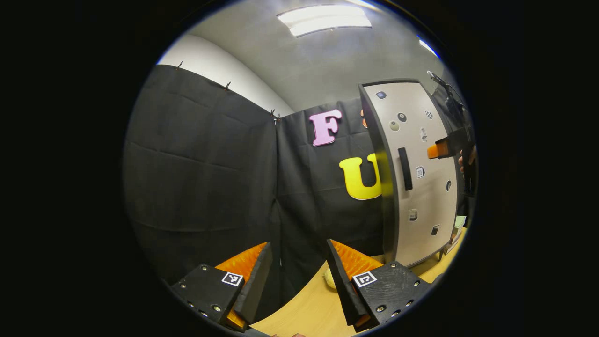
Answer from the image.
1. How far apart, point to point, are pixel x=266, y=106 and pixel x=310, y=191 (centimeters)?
The distance of pixel x=266, y=106 from pixel x=310, y=191 is about 174.7 centimeters.
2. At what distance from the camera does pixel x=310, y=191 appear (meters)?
The distance from the camera to pixel x=310, y=191 is 1.030 meters.
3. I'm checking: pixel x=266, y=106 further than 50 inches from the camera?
yes
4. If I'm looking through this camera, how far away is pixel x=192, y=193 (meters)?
The depth of pixel x=192, y=193 is 0.650 meters.
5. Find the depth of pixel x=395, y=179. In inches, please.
The depth of pixel x=395, y=179 is 16.1 inches.
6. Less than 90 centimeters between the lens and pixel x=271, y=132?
no
